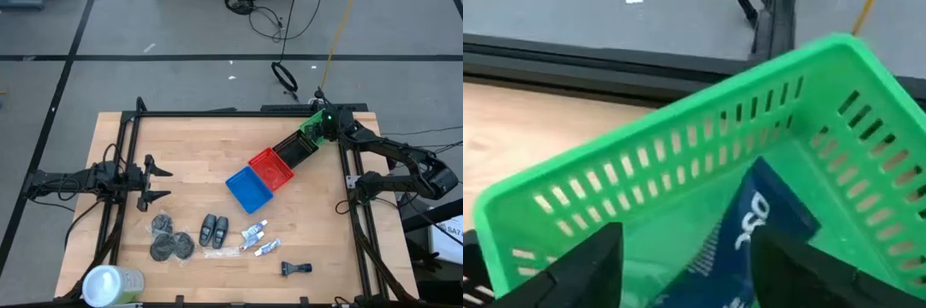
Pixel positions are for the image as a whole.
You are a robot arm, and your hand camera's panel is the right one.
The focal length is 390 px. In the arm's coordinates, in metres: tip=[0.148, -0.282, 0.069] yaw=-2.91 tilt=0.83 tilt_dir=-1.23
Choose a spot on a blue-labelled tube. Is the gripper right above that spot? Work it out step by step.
Blue-labelled tube: at (723, 259)
Spot straight below the gripper: (688, 272)
Gap right in the image ~ 0.013 m
Gap up in the image ~ 0.004 m
Image right, in the arm's axes = (cos(yaw), sin(yaw)) = (cos(-2.91), sin(-2.91)) = (-0.973, -0.230)
Image up, in the arm's axes = (-sin(yaw), cos(yaw)) = (0.230, -0.973)
Move = gap right * image right + gap up * image up = 0.013 * (-0.973, -0.230) + 0.004 * (0.230, -0.973) = (-0.012, -0.007) m
New position = tip + move = (0.148, -0.282) + (-0.012, -0.007) = (0.136, -0.289) m
Distance to move = sqrt((-0.012)**2 + (-0.007)**2) = 0.014 m
Lined up (within 0.02 m)? 0.014 < 0.02, so yes
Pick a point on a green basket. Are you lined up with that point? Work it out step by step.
Green basket: at (886, 146)
Spot straight below the gripper: (688, 272)
Gap right in the image ~ 0.079 m
Gap up in the image ~ 0.043 m
Image right, in the arm's axes = (cos(yaw), sin(yaw)) = (cos(-2.91), sin(-2.91)) = (-0.973, -0.230)
Image up, in the arm's axes = (-sin(yaw), cos(yaw)) = (0.230, -0.973)
Move = gap right * image right + gap up * image up = 0.079 * (-0.973, -0.230) + 0.043 * (0.230, -0.973) = (-0.067, -0.060) m
New position = tip + move = (0.148, -0.282) + (-0.067, -0.060) = (0.081, -0.342) m
Distance to move = sqrt((-0.067)**2 + (-0.060)**2) = 0.090 m
Lined up (within 0.02 m)? 0.090 >= 0.02, so no
